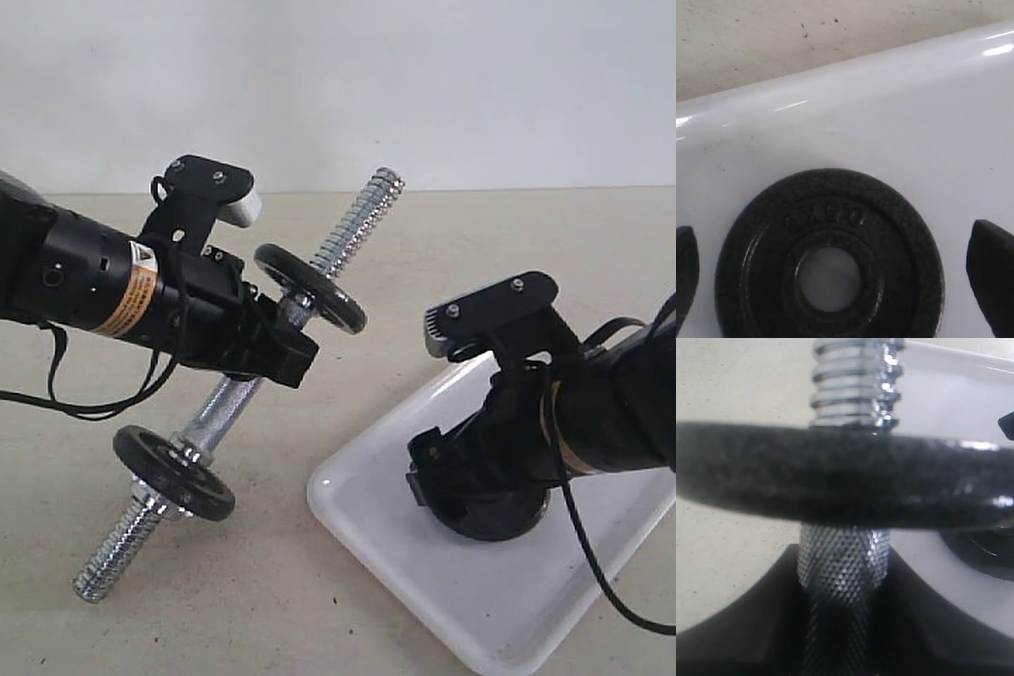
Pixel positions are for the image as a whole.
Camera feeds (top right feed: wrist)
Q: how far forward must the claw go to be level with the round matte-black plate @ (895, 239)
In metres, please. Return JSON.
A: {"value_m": 0.020}
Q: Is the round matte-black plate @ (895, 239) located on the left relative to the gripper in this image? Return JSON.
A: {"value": false}
